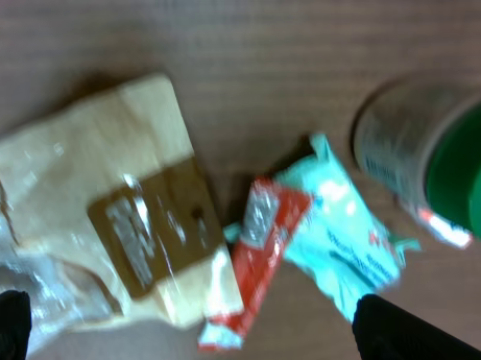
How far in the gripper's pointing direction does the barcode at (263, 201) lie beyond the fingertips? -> Close to 9.2 cm.
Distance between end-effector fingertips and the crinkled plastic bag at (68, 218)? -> About 10.4 cm from the crinkled plastic bag at (68, 218).
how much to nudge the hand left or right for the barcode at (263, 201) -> About 3.7 cm to the right.
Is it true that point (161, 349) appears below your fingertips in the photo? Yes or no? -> Yes.
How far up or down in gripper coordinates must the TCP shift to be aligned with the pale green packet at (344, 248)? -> In the tool frame, the vertical correction needed to align with the pale green packet at (344, 248) is 4.6 cm down.
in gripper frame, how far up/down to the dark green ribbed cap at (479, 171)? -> In gripper coordinates, the vertical correction needed to align with the dark green ribbed cap at (479, 171) is 2.1 cm up.
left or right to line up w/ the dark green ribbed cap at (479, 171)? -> Confirmed: right.
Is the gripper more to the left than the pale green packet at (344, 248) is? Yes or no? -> yes
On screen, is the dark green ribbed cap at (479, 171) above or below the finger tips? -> The dark green ribbed cap at (479, 171) appears above the finger tips in the picture.
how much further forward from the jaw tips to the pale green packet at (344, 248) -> Around 9.6 cm forward.
